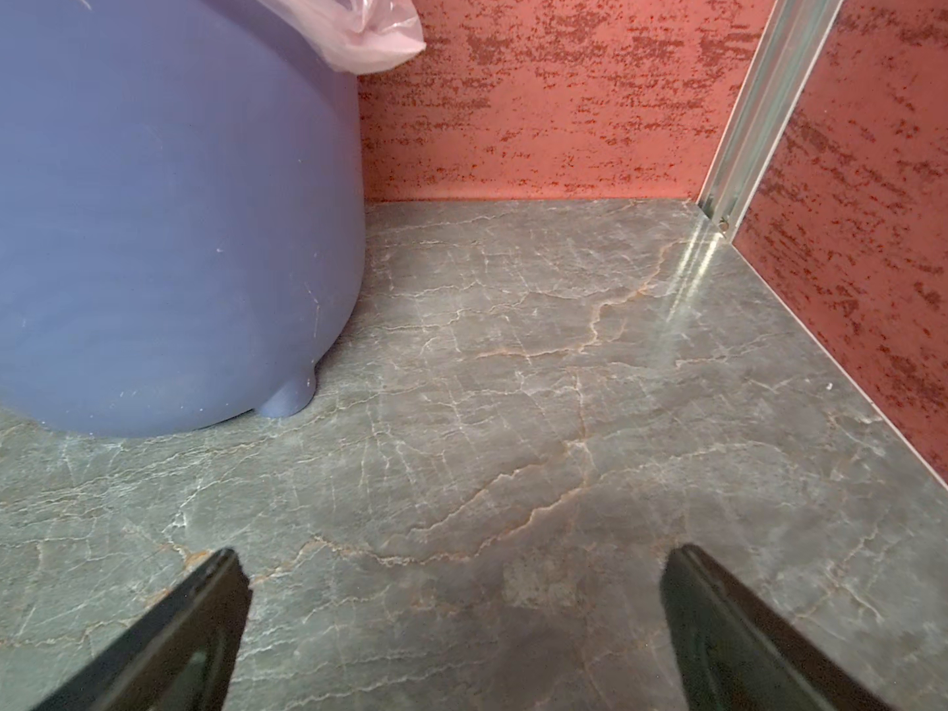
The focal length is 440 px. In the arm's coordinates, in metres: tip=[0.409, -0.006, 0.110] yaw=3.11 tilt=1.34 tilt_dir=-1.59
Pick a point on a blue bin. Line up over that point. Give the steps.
Blue bin: pixel (100, 208)
Going straight down, the gripper lands at: (456, 705)
Error right in the picture ≈ -0.106 m
Error up in the picture ≈ 0.080 m
Picture right, in the arm's axes = (cos(yaw), sin(yaw)) = (cos(3.11), sin(3.11)) = (-1.000, 0.032)
Picture up, in the arm's axes = (-sin(yaw), cos(yaw)) = (-0.032, -1.000)
Move = error right * picture right + error up * picture up = -0.106 * (-1.000, 0.032) + 0.080 * (-0.032, -1.000) = (0.103, -0.083) m
New position = tip + move = (0.409, -0.006) + (0.103, -0.083) = (0.512, -0.089) m
Distance to move = sqrt(0.103^2 + (-0.083)^2) = 0.132 m
Lined up before the move (within 0.02 m)? 0.132 >= 0.02, so no
